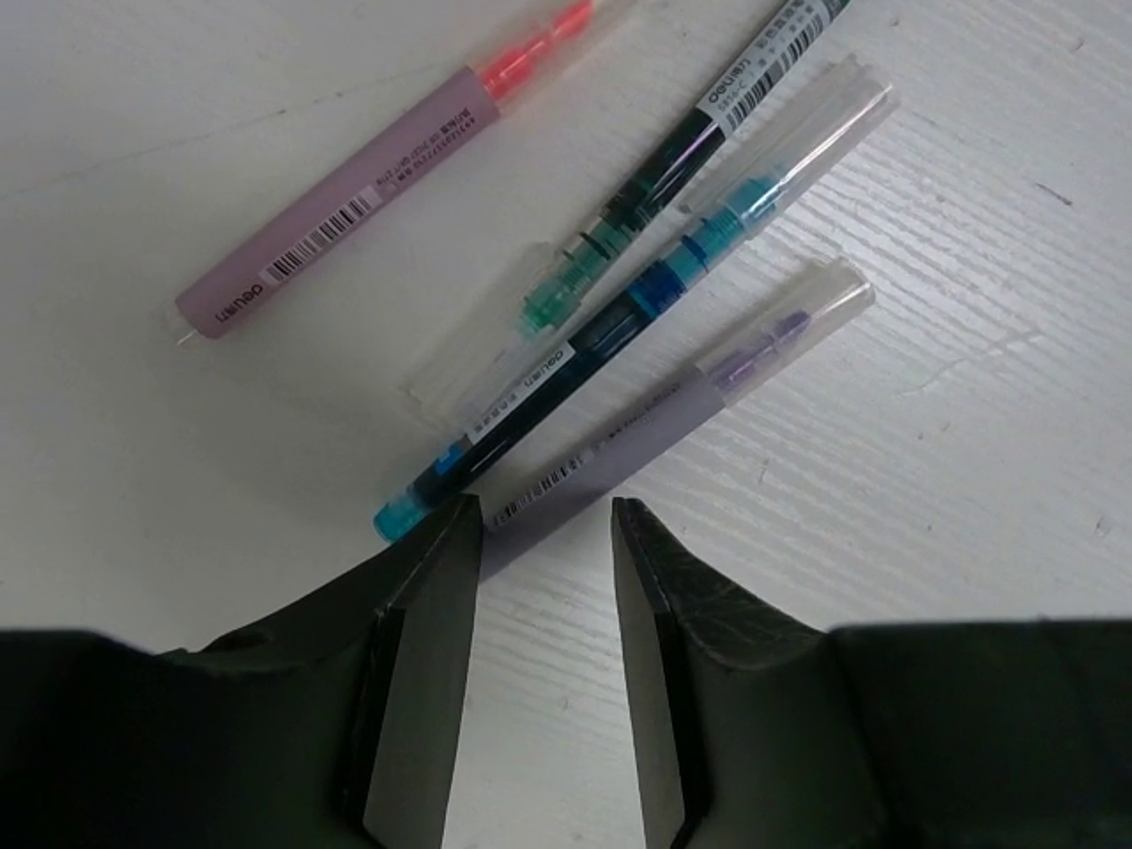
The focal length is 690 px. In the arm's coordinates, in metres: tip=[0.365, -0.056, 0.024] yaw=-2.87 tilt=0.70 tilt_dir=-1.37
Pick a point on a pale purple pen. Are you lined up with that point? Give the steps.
Pale purple pen: at (819, 305)
Where the gripper would land if lowered straight down: (543, 500)
Offset right in the picture ~ 0.063 m
Offset up in the picture ~ 0.043 m
Picture right, in the arm's axes = (cos(yaw), sin(yaw)) = (cos(-2.87), sin(-2.87)) = (-0.963, -0.268)
Picture up, in the arm's axes = (-sin(yaw), cos(yaw)) = (0.268, -0.963)
Move = offset right * picture right + offset up * picture up = 0.063 * (-0.963, -0.268) + 0.043 * (0.268, -0.963) = (-0.049, -0.058) m
New position = tip + move = (0.365, -0.056) + (-0.049, -0.058) = (0.316, -0.114) m
Length of the move = sqrt((-0.049)**2 + (-0.058)**2) = 0.076 m
Lined up (within 0.02 m)? 0.076 >= 0.02, so no
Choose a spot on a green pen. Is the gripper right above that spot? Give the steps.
Green pen: at (504, 335)
Where the gripper would land if lowered straight down: (543, 500)
Offset right in the picture ~ -0.008 m
Offset up in the picture ~ 0.036 m
Picture right, in the arm's axes = (cos(yaw), sin(yaw)) = (cos(-2.87), sin(-2.87)) = (-0.963, -0.268)
Picture up, in the arm's axes = (-sin(yaw), cos(yaw)) = (0.268, -0.963)
Move = offset right * picture right + offset up * picture up = -0.008 * (-0.963, -0.268) + 0.036 * (0.268, -0.963) = (0.017, -0.033) m
New position = tip + move = (0.365, -0.056) + (0.017, -0.033) = (0.382, -0.089) m
Length of the move = sqrt(0.017**2 + (-0.033)**2) = 0.037 m
Lined up (within 0.02 m)? 0.037 >= 0.02, so no
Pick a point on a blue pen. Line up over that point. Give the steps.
Blue pen: at (851, 98)
Where the gripper would land if lowered straight down: (543, 500)
Offset right in the picture ~ 0.066 m
Offset up in the picture ~ 0.085 m
Picture right, in the arm's axes = (cos(yaw), sin(yaw)) = (cos(-2.87), sin(-2.87)) = (-0.963, -0.268)
Picture up, in the arm's axes = (-sin(yaw), cos(yaw)) = (0.268, -0.963)
Move = offset right * picture right + offset up * picture up = 0.066 * (-0.963, -0.268) + 0.085 * (0.268, -0.963) = (-0.041, -0.100) m
New position = tip + move = (0.365, -0.056) + (-0.041, -0.100) = (0.324, -0.156) m
Length of the move = sqrt((-0.041)**2 + (-0.100)**2) = 0.108 m
Lined up before the move (within 0.02 m)? 0.108 >= 0.02, so no
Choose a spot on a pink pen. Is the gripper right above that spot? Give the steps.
Pink pen: at (466, 105)
Where the gripper would land if lowered straight down: (543, 500)
Offset right in the picture ~ -0.015 m
Offset up in the picture ~ 0.082 m
Picture right, in the arm's axes = (cos(yaw), sin(yaw)) = (cos(-2.87), sin(-2.87)) = (-0.963, -0.268)
Picture up, in the arm's axes = (-sin(yaw), cos(yaw)) = (0.268, -0.963)
Move = offset right * picture right + offset up * picture up = -0.015 * (-0.963, -0.268) + 0.082 * (0.268, -0.963) = (0.036, -0.075) m
New position = tip + move = (0.365, -0.056) + (0.036, -0.075) = (0.401, -0.131) m
Length of the move = sqrt(0.036**2 + (-0.075)**2) = 0.083 m
Lined up (within 0.02 m)? 0.083 >= 0.02, so no
